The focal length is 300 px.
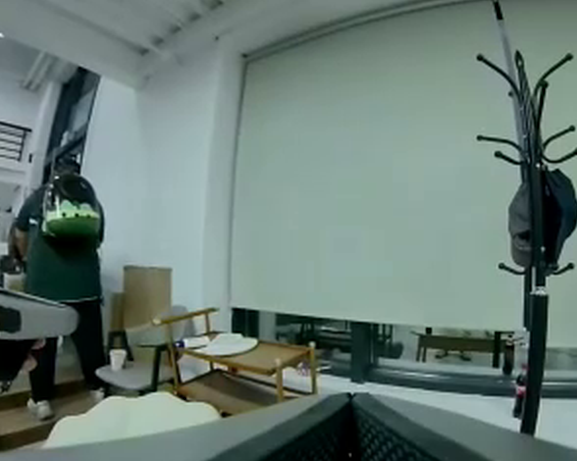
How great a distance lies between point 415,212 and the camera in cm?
136.1

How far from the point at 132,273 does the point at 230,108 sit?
1.460 metres

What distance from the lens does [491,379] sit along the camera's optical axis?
3.954 ft

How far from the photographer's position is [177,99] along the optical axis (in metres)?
2.223

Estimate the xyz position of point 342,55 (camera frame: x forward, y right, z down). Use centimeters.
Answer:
(167.7, 29.7, -108.1)

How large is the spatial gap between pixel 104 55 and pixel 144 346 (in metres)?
2.348

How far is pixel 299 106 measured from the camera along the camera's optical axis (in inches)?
71.62

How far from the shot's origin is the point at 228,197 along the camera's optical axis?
80.16 inches

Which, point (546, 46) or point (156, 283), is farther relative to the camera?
point (156, 283)

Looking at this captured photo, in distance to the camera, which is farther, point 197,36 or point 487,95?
point 197,36

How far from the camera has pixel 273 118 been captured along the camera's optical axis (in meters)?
1.926

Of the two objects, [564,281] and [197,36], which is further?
[197,36]

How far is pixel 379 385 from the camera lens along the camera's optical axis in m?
1.458

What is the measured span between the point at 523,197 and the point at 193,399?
61.14 inches

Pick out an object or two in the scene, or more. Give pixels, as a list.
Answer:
- drawn window blind (505, 177)

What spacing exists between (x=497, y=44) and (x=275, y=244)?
168.7 centimetres

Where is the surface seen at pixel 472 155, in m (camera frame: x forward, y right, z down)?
(1.222, 0.857, -0.367)

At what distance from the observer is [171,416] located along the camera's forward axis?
44.38 inches
